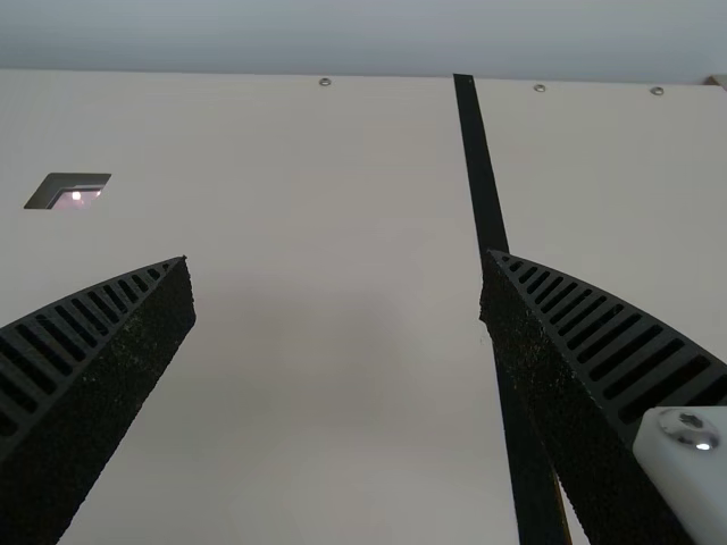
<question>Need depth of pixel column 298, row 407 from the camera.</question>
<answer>Approximately 11.4in</answer>
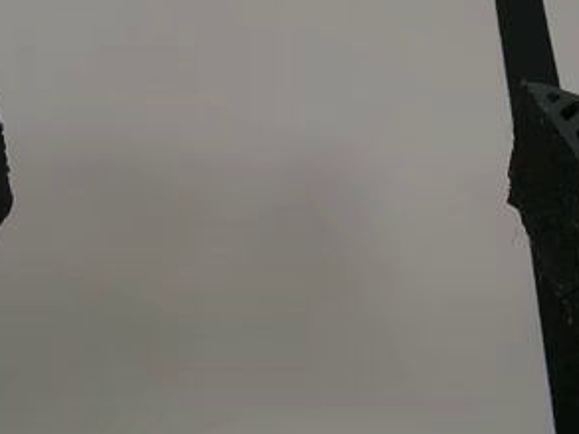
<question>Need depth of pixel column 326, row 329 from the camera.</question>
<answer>Approximately 12.0in</answer>
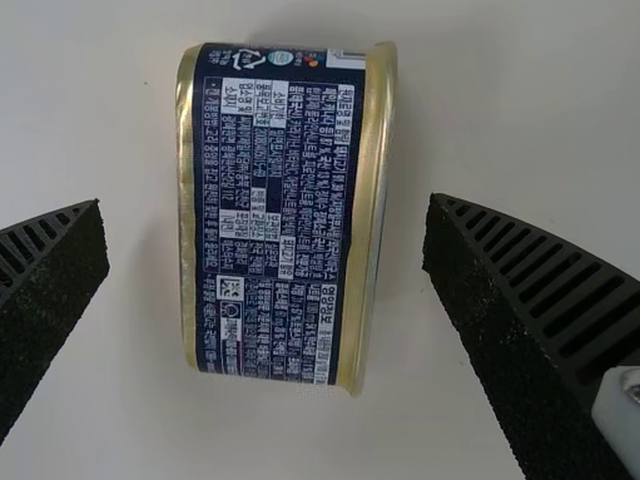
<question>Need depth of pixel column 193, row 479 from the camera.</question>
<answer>Approximately 9.2in</answer>
